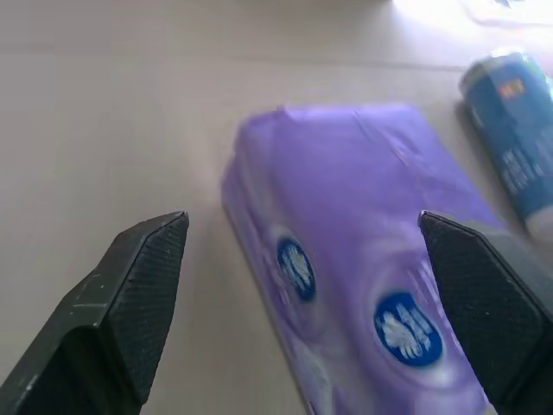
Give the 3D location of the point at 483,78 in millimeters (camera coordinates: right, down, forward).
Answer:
(176, -111, 286)

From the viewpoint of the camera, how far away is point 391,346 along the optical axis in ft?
0.331

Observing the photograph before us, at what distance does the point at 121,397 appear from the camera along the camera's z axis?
6.5cm

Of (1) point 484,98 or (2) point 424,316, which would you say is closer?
(2) point 424,316

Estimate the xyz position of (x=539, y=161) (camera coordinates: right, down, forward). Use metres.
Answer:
(0.193, -0.035, 0.247)

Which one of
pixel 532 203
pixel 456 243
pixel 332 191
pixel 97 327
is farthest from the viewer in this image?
pixel 532 203

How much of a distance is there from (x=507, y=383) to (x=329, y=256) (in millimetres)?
58

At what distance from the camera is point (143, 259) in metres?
0.069

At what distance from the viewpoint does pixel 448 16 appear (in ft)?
1.167

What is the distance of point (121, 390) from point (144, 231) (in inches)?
1.31

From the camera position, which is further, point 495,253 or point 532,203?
point 532,203

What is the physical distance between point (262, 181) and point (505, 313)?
93 mm

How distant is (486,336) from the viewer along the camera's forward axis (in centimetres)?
6.9

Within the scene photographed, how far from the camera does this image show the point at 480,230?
78 mm

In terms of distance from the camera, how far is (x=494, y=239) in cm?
7.3

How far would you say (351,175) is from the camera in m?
0.125

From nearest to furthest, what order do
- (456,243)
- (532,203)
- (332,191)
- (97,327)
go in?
(97,327) → (456,243) → (332,191) → (532,203)

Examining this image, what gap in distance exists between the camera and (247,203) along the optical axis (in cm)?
15.0

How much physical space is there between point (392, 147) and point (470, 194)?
0.119ft

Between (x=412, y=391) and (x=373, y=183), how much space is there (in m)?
0.068

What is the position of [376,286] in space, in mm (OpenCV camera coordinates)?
(31, 24, 106)

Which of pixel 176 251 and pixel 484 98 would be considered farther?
pixel 484 98

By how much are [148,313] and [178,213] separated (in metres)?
0.036
